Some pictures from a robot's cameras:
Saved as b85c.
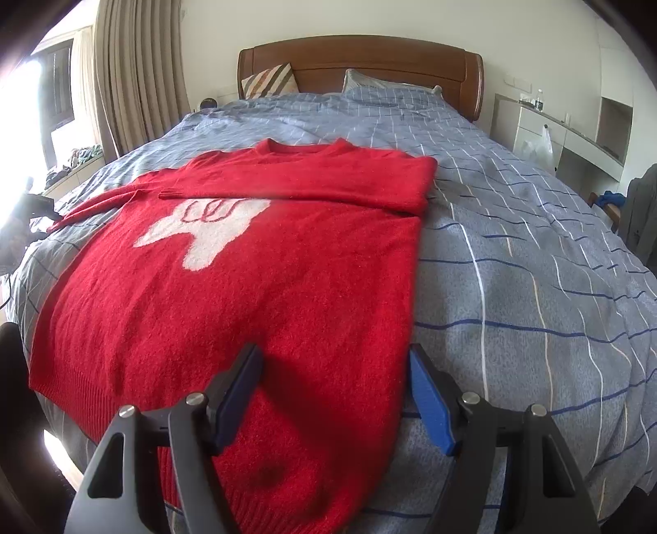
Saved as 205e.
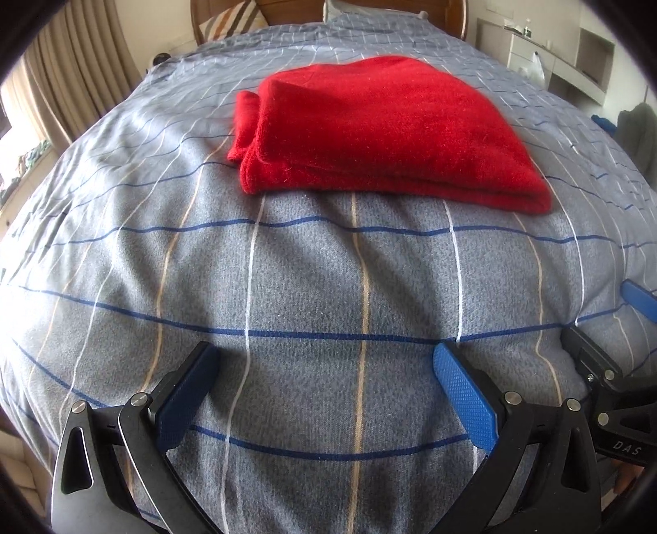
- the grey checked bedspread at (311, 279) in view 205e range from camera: 9.8cm.
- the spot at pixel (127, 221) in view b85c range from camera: 21.6cm.
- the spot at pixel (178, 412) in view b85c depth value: 6.1cm.
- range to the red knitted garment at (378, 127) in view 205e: 10.3cm.
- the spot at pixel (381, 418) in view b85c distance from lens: 9.4cm.
